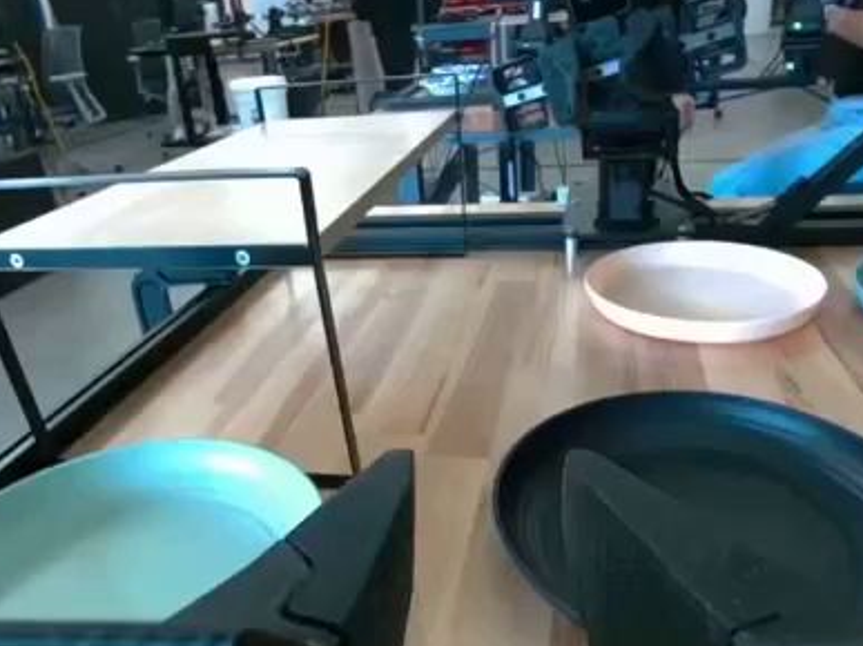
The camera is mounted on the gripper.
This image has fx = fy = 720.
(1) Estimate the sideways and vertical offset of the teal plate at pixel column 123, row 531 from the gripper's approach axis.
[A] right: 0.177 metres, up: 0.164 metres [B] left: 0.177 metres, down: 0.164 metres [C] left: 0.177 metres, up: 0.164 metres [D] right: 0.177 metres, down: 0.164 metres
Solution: B
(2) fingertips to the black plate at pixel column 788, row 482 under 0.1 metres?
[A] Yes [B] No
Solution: B
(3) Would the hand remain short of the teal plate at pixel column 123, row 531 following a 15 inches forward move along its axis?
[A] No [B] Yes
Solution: A
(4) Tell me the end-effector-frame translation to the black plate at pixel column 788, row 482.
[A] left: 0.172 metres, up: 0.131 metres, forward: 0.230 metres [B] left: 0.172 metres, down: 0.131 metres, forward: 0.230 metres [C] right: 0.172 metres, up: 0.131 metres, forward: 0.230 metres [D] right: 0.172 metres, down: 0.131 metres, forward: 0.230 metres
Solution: D
